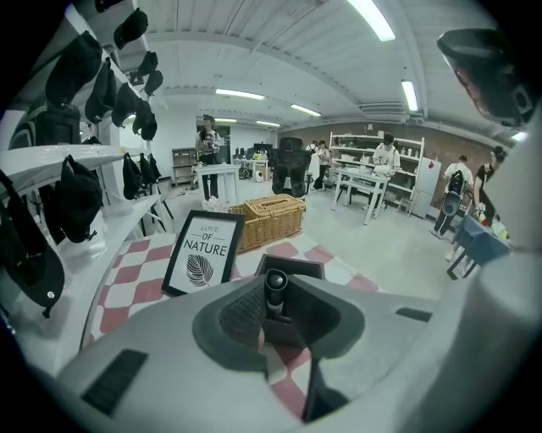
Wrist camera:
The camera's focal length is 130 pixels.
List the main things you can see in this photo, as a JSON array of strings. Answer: ["gripper", "framed sign", "wicker basket", "red and white checkered surface", "black caps", "white shelves", "tables", "people", "ceiling lights"]
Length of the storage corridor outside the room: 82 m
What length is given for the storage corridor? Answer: 82 m
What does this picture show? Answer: A wide-angle view from a gripper shows a checkered tabletop in the foreground, with black caps on racks to the left and people working at tables in a large bright room behind.
depth of the point at (295, 265)
Report lengths in m. Answer: Maybe 0.18 m.
Depth reading at pixel (350, 225), in m? Answer: About 1.85 m.
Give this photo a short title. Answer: Gripper's view of a busy workroom
